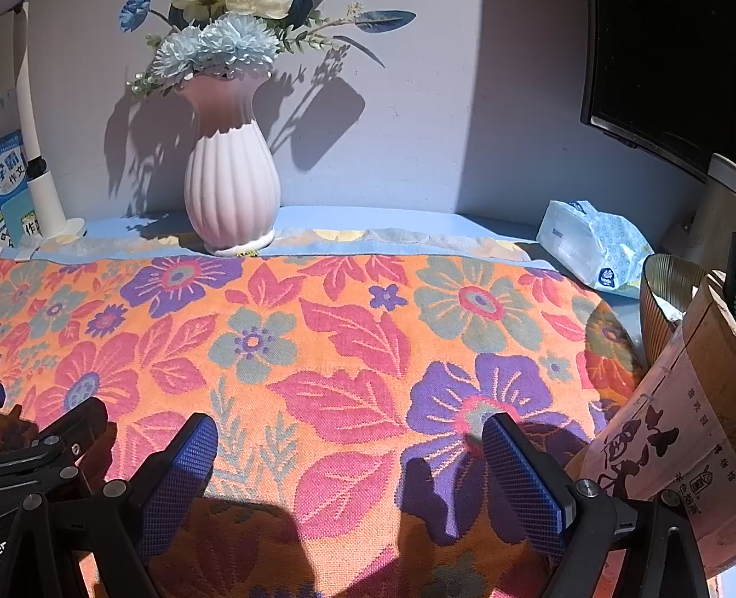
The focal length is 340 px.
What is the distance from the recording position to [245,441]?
0.146 meters

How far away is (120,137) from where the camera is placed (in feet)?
1.106

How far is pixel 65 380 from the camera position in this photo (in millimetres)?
157

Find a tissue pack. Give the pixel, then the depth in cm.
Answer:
(593, 249), 24.9 cm

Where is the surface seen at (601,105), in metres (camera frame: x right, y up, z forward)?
(0.220, 0.185, 0.222)

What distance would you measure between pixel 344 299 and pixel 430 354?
2.93 inches

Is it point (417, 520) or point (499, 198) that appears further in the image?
point (499, 198)

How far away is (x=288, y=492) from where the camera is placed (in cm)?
12.7

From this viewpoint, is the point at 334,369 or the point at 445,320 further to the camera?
the point at 445,320

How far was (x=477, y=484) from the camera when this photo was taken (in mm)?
132

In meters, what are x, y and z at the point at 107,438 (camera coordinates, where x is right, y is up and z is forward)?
(-0.143, -0.074, 0.133)

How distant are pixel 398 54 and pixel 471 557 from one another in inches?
16.49

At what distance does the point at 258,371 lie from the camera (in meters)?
0.184

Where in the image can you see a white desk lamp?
[29, 115]

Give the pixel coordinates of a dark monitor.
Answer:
(673, 44)

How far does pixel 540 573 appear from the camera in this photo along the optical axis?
94 millimetres

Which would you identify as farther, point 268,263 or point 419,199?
point 419,199

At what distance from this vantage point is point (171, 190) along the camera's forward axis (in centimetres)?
39.2

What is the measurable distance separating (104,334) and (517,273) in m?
0.335

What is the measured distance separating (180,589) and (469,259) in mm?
296
